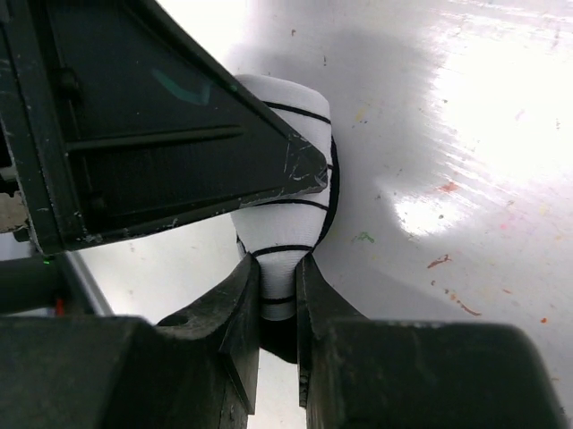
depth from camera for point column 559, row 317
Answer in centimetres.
Approx. 10 cm
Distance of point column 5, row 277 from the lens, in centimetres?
Approx. 37 cm
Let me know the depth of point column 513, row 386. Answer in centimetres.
Approx. 3 cm
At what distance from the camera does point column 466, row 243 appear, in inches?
Approx. 5 in
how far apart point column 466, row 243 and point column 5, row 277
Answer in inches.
Approx. 18 in
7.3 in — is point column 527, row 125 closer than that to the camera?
Yes
